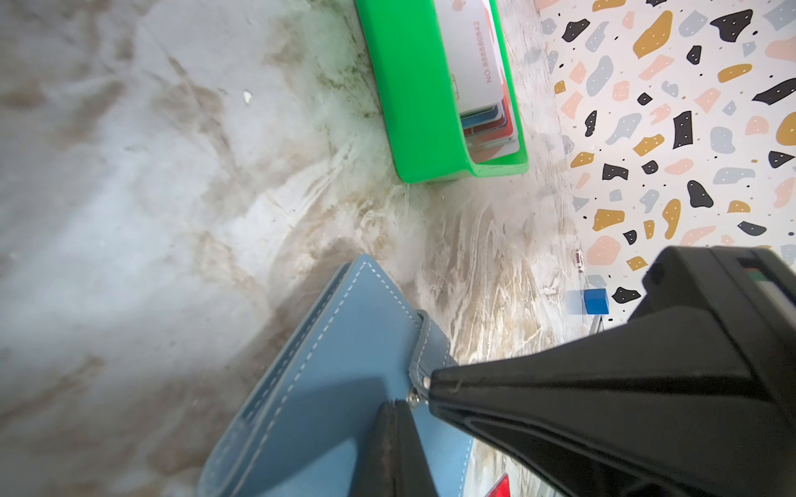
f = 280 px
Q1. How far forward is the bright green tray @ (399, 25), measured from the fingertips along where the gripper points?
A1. 8.6 centimetres.

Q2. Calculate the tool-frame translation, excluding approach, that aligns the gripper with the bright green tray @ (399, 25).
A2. Right by 0.3 centimetres, up by 11.8 centimetres.

